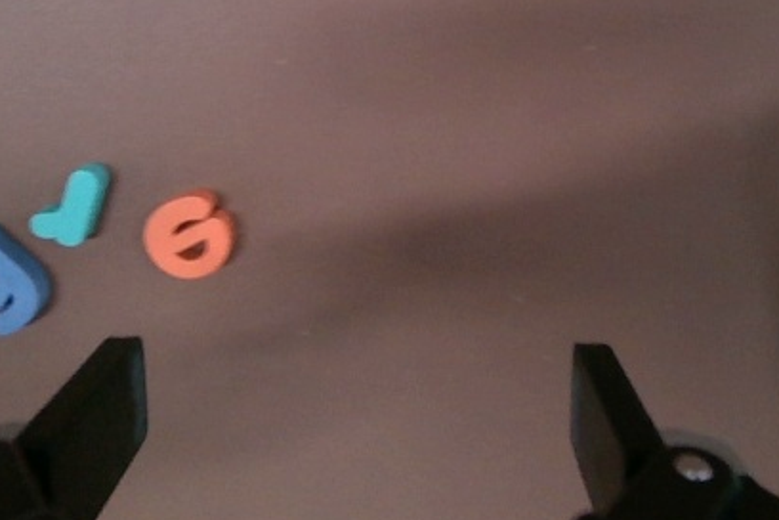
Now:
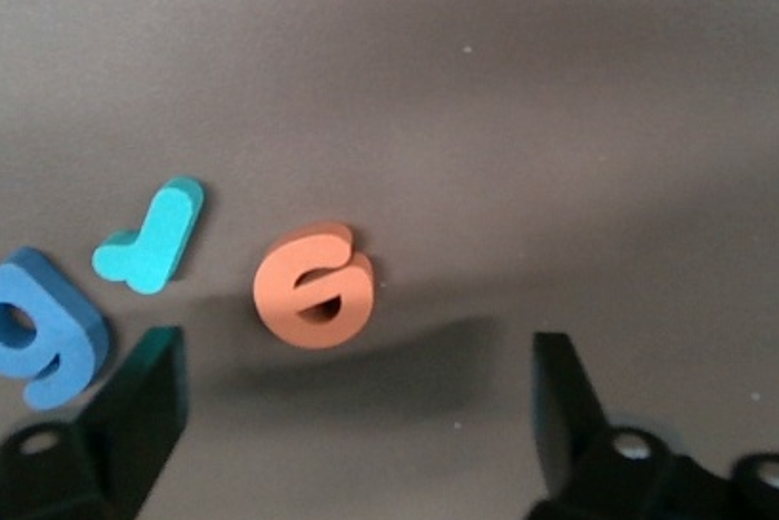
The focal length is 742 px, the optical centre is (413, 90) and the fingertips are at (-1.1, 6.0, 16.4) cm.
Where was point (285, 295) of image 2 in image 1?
[166, 241]
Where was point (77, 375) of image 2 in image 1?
[25, 309]
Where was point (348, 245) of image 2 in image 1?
[210, 204]
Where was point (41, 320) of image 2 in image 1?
out of view
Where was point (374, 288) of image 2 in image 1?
[233, 234]
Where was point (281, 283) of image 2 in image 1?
[163, 232]
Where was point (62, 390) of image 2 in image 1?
[15, 321]
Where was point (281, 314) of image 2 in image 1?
[164, 254]
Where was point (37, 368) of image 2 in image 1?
out of view
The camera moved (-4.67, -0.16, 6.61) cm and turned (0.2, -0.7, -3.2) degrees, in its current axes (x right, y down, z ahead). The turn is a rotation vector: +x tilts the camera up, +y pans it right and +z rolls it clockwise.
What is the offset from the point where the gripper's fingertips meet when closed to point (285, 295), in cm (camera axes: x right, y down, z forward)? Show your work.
Same point in image 1: (166, 241)
Lens distortion: small
Corrected for the turn = (166, 241) rotated by (-0.2, 0.7, 3.2) degrees = (168, 229)
Shift in x = 168 - 285 = -117 px
Pixels from centre = 168 - 413 = -245 px
Depth = (focal length × move right - pixels from centre × move ahead) / shift = (742 × (-4.67) - (-245) × 6.61) / (-117) = (-3465.14 - (-1619.45)) / (-117) = -1845.69 / (-117) = 15.8 cm
Right of the camera = (x - centre x) × depth / focal length = (285 - 413) × 15.8 / 742 = -2.7 cm
Down from the camera = (y - centre y) × depth / focal length = (295 - 90) × 15.8 / 742 = 4.4 cm
Offset = (right, down, depth) - fingertips = (-2.7, 4.4, 15.8) - (-1.1, 6.0, 16.4) = (-1.6, -1.6, -0.6) cm
Between the fingers? maybe
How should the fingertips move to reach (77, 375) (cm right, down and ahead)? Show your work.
Same point in image 1: (25, 309)
Lens distortion: small
Corrected for the turn = (25, 309) rotated by (-0.2, 0.7, 3.2) degrees = (25, 289)
Shift in y = 289 - 375 = -86 px
Pixels from centre = 289 - 90 = 199 px
Depth = (focal length × move down - pixels from centre × move ahead) / shift = (742 × (-0.16) - 199 × 6.61) / (-86) = (-118.72 - 1315.39) / (-86) = -1434.11 / (-86) = 16.7 cm
Right of the camera ≈ -7.7 cm
Down from the camera ≈ 6.5 cm
Offset = (right, down, depth) - fingertips = (-7.7, 6.5, 16.7) - (-1.1, 6.0, 16.4) = (-6.6, 0.5, 0.3) cm
Between the fingers? no
